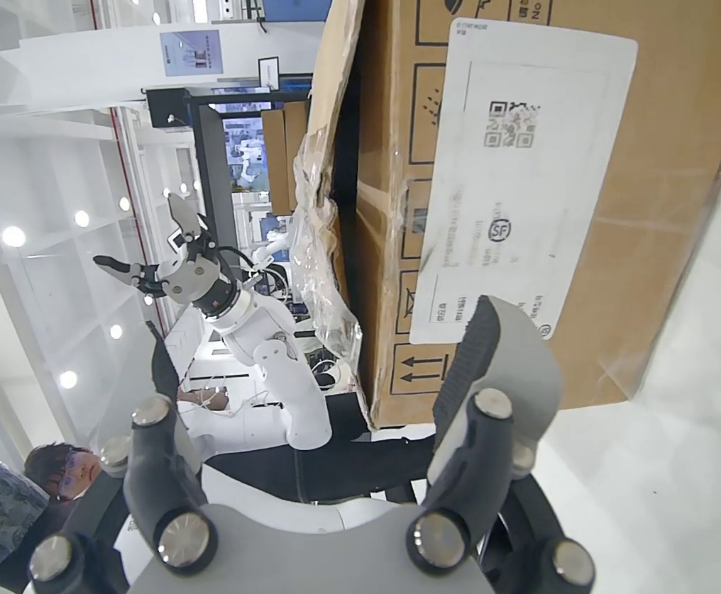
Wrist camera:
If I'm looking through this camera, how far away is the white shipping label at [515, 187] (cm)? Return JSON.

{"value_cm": 14.5}

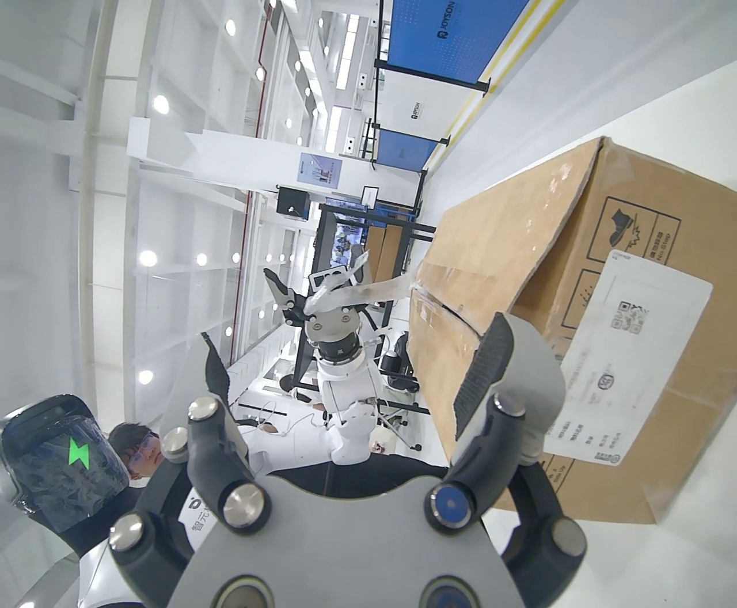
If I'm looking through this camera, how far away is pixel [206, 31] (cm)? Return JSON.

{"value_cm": 385.7}

